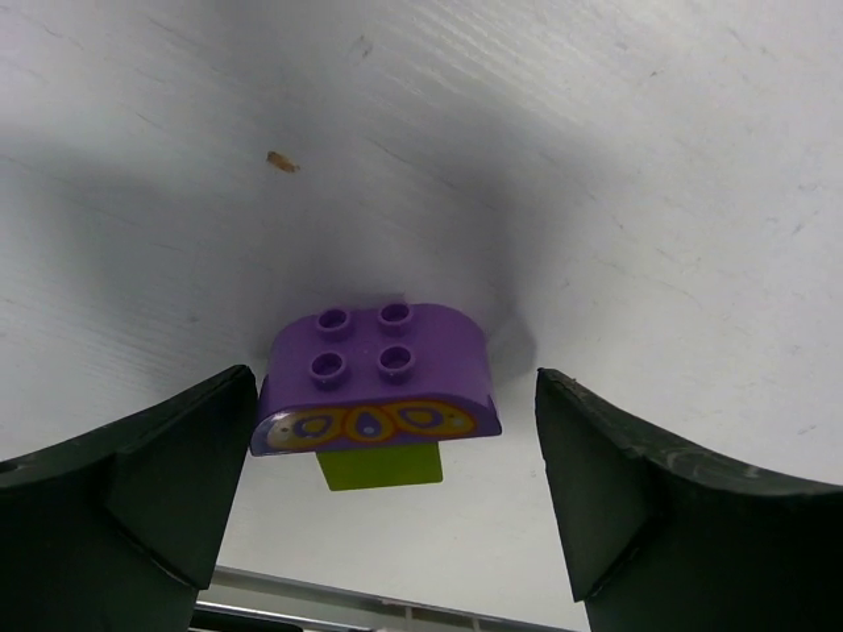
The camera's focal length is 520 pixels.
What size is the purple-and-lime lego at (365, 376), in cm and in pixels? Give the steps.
Physical size ≈ 5.7 cm
Edges: (262, 386), (488, 366)
Size in the image = √((488 − 262)² + (386 − 366)²) = 227 px
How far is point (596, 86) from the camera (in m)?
0.102
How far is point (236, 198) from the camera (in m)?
0.117
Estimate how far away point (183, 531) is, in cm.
10.4
